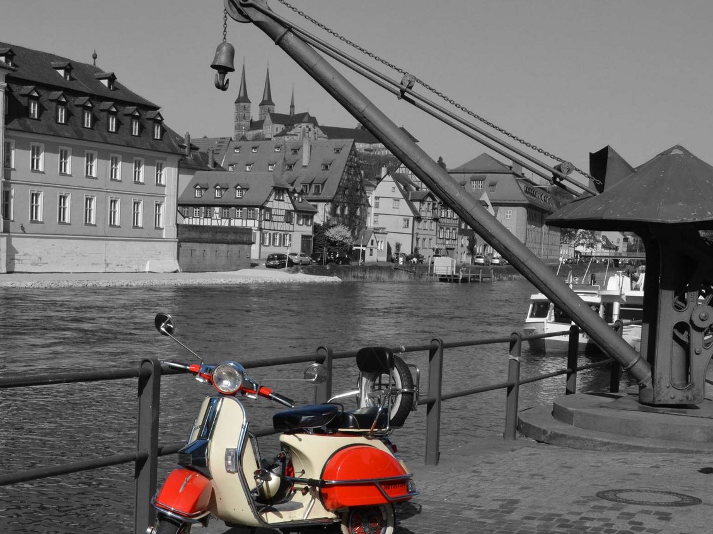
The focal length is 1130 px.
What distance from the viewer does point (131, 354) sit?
28408 mm

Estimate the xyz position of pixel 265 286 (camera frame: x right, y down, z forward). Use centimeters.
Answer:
(-622, 132, 7708)

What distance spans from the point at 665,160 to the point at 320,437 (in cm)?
688

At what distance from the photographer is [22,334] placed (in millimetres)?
32539

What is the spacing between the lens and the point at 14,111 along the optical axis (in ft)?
240

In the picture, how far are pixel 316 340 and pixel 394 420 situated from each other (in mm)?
28304

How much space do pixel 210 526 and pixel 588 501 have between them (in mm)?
2862

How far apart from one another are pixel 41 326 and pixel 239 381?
104 feet

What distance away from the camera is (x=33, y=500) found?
34.5 feet

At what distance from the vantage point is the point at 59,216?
247 ft

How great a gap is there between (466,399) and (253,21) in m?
9.69

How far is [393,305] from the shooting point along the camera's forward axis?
2351 inches

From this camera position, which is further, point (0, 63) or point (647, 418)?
point (0, 63)

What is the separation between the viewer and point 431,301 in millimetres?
66283

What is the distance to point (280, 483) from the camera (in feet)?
20.1

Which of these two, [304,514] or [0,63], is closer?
[304,514]

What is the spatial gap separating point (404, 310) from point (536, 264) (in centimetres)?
4279

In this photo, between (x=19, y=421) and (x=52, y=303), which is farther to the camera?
(x=52, y=303)

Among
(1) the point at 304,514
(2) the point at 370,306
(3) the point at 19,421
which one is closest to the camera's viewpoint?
(1) the point at 304,514

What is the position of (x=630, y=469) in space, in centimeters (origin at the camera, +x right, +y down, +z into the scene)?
(239, 177, 992)

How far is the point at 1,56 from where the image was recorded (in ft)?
247

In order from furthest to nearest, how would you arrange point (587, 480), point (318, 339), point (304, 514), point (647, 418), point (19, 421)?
point (318, 339) → point (19, 421) → point (647, 418) → point (587, 480) → point (304, 514)

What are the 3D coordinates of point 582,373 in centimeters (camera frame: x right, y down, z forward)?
(574, 272, 2894)
